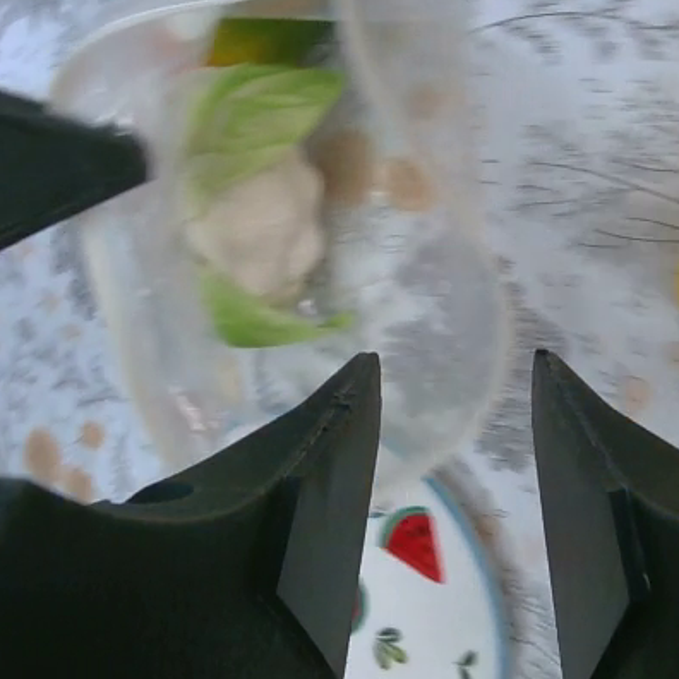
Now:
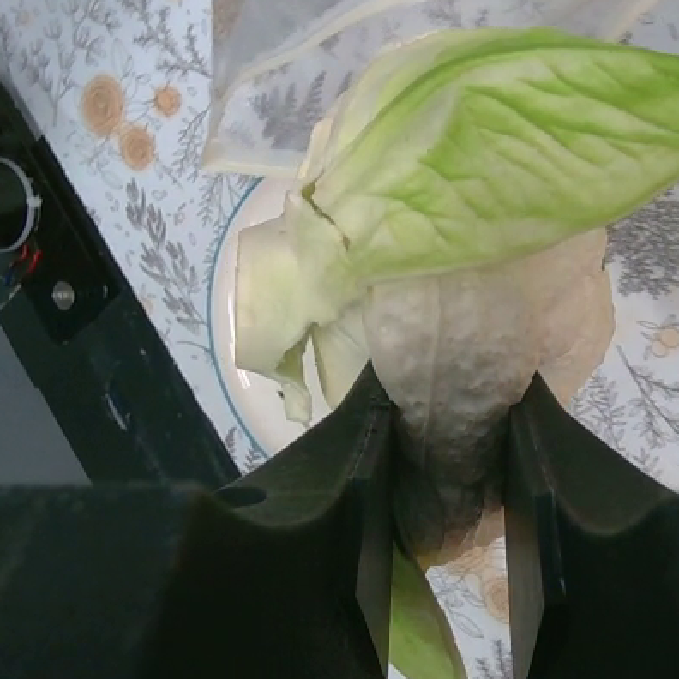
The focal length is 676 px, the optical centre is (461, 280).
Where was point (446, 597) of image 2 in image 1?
out of view
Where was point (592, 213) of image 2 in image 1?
moved
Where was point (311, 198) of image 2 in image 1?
moved
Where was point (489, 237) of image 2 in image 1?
moved
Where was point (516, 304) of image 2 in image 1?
moved
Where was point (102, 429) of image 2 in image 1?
out of view
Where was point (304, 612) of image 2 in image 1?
on the gripper
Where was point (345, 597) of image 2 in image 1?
on the gripper
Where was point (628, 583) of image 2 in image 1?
on the gripper
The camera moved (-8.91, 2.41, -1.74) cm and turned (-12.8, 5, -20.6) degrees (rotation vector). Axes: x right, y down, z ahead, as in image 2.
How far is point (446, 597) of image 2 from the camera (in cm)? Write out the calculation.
Same point in image 1: out of view, so can't triangulate
Depth by eye: about 38.1 cm
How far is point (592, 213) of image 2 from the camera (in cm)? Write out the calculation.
Same point in image 1: it moved, so can't triangulate
Depth by eye: about 10.8 cm
